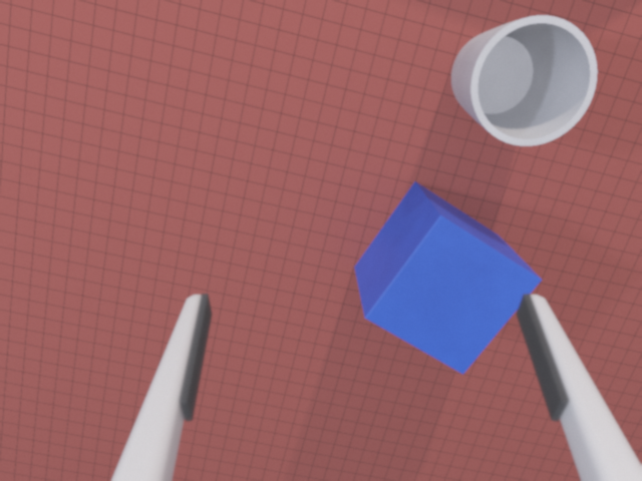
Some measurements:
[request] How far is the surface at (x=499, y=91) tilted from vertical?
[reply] 90 deg.
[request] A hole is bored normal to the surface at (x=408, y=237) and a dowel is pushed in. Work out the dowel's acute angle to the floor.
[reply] 0 deg.
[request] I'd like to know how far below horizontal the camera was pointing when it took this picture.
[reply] 70 deg.
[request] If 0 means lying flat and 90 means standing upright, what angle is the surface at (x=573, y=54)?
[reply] 86 deg.
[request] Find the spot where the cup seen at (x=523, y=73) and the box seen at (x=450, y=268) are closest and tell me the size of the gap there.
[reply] 46 millimetres.
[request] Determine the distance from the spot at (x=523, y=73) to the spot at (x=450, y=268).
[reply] 127 millimetres.
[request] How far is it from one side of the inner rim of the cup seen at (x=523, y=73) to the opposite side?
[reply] 54 millimetres.
